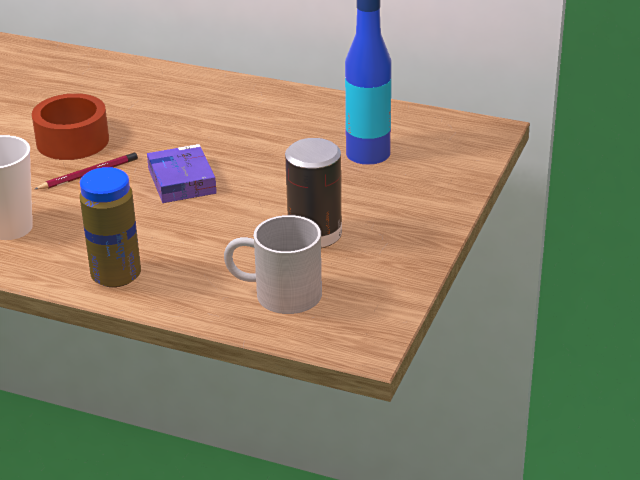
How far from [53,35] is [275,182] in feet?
2.220

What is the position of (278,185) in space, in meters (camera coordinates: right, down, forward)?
(-0.054, -0.071, 1.790)

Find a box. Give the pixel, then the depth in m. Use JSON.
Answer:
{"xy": [181, 173], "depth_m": 1.769}

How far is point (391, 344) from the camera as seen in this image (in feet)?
4.972

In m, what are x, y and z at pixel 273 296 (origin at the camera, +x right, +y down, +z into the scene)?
(-0.053, 0.064, 1.555)

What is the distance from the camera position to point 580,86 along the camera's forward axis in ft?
12.721

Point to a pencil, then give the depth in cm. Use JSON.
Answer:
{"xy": [81, 172], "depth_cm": 180.8}

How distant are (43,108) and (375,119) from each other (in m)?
0.458

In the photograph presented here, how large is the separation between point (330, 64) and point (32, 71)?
45.1 cm

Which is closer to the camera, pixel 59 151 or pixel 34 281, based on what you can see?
pixel 34 281

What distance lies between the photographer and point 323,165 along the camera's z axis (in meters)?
1.601

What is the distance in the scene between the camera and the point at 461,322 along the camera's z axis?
2293 millimetres

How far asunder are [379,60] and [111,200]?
0.416 meters

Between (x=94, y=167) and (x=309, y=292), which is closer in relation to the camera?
(x=309, y=292)

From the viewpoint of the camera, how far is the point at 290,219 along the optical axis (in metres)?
1.577

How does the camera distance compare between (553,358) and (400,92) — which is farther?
(553,358)

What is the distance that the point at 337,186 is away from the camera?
1633mm

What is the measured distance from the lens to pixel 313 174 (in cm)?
160.4

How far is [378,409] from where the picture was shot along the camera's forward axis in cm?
247.3
